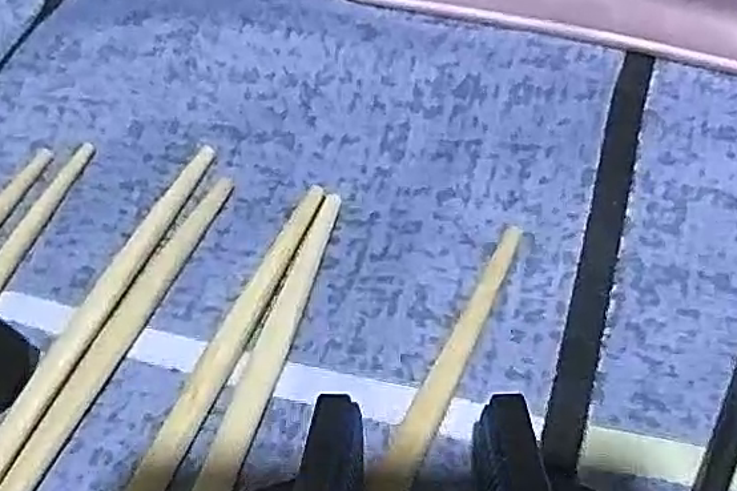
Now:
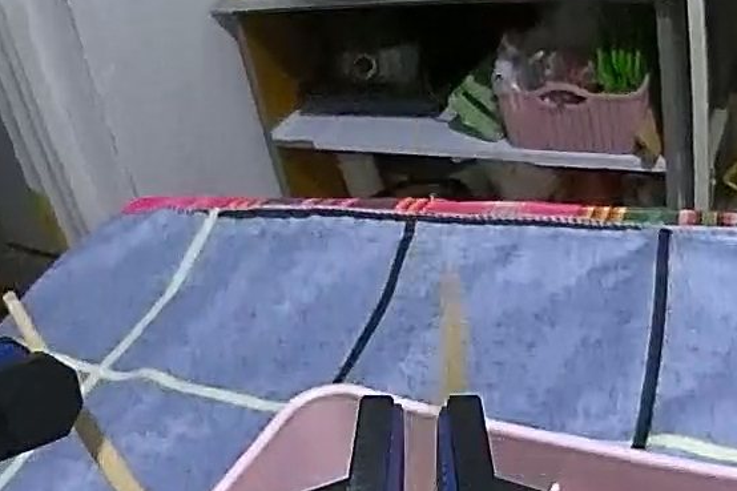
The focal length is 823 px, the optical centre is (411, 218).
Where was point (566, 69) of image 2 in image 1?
out of view
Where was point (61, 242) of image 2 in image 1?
out of view
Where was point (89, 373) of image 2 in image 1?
out of view
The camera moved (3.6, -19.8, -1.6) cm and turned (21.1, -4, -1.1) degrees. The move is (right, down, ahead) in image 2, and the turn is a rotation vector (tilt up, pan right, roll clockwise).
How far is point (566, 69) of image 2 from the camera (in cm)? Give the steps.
Same point in image 1: out of view, so can't triangulate
Estimated depth: about 114.1 cm
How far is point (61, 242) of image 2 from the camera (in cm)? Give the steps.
Same point in image 1: out of view, so can't triangulate
Estimated depth: about 132.9 cm
